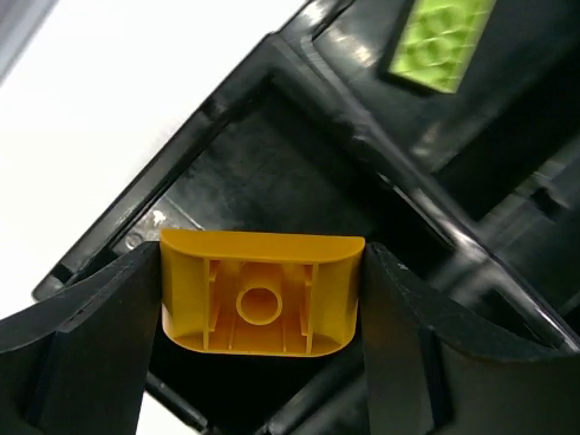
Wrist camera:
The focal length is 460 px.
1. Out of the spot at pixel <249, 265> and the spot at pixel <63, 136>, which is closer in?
The spot at pixel <249, 265>.
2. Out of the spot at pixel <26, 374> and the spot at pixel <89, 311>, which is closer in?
The spot at pixel <26, 374>.
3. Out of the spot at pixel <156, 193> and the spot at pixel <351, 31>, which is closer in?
The spot at pixel <156, 193>.
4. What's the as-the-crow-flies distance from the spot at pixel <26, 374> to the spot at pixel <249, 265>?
Approximately 7.1 cm.
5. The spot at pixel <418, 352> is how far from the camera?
Approximately 8.2 cm.
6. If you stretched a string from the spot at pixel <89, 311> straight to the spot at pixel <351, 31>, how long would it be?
Approximately 20.0 cm.
